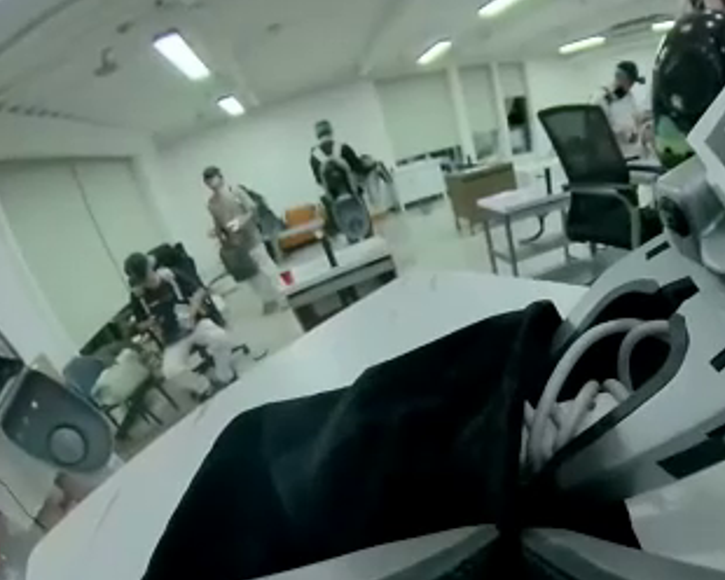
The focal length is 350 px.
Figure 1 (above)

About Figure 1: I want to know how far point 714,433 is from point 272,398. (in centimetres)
Estimated: 40.8cm.
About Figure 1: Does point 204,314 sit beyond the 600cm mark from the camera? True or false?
false
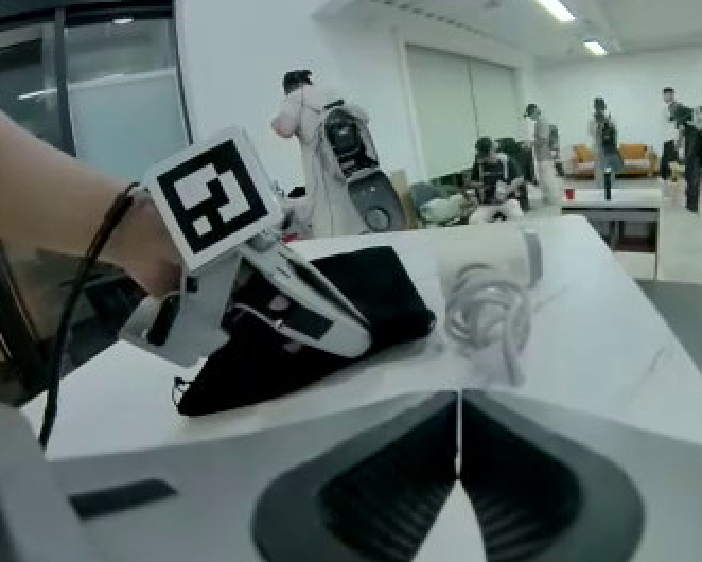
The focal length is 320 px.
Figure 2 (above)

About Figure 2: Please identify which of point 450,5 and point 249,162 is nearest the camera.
Point 249,162 is closest.
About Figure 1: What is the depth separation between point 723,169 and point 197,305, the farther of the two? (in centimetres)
Looks like 283.1cm.
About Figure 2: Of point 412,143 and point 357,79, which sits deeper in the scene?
Point 412,143 is more distant.
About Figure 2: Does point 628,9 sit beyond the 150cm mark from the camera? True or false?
true
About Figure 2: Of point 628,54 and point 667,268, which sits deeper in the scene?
Point 628,54, it's more distant.
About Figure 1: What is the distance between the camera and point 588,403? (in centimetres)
Somewhere near 12.5cm.
